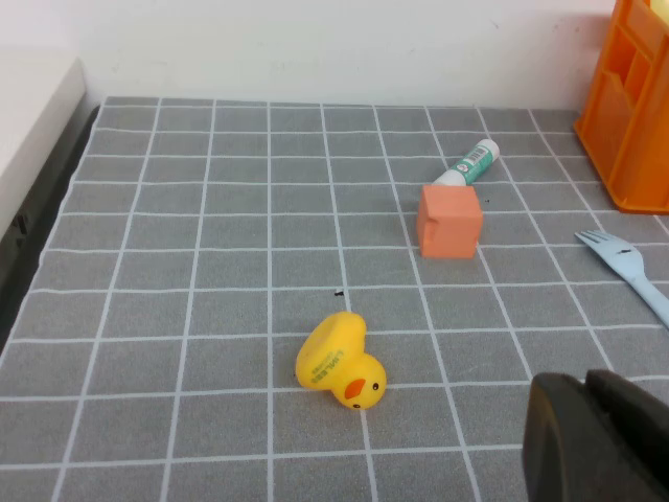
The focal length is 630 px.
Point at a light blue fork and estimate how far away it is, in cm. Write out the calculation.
Location: (617, 251)
Edge pixels: (623, 278), (642, 260)
Apparent span = √((642 − 623)² + (278 − 260)²) = 26 px
Actual span ≈ 1.9 cm
Depth = focal length × actual span / apparent span = 630 × 1.9 / 26 = 46.0 cm
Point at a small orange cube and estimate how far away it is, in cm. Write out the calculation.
Location: (450, 224)
Edge pixels: (449, 186), (449, 257)
Apparent span = 257 − 186 = 71 px
Actual span ≈ 5.0 cm
Depth = focal length × actual span / apparent span = 630 × 5.0 / 71 = 44.4 cm
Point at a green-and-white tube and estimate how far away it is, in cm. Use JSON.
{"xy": [477, 161], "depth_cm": 51.3}
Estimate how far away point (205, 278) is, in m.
0.41
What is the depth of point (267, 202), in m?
0.48
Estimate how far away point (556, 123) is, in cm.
60.4
